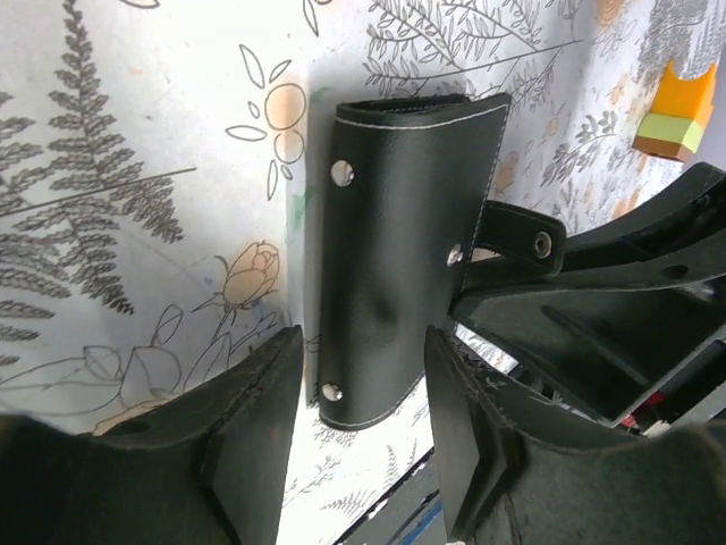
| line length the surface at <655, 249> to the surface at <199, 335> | 18 cm |
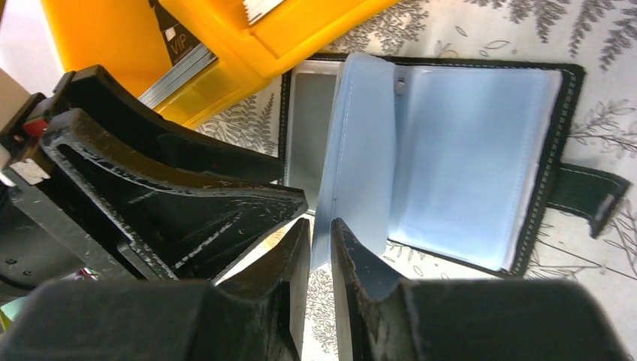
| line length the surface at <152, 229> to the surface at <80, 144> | 5 cm |
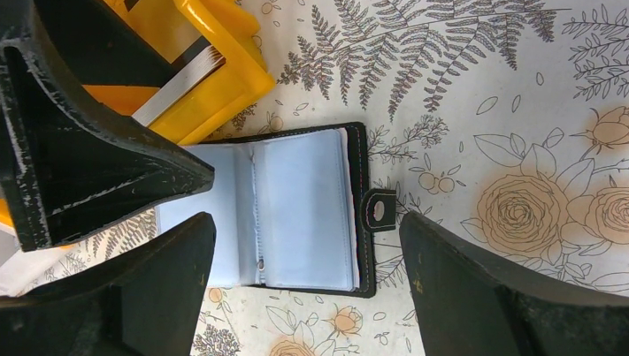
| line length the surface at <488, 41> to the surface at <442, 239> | 14 cm |
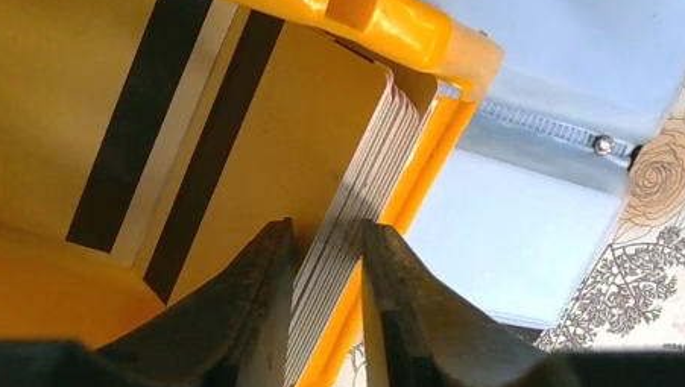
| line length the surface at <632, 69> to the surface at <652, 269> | 9 cm |
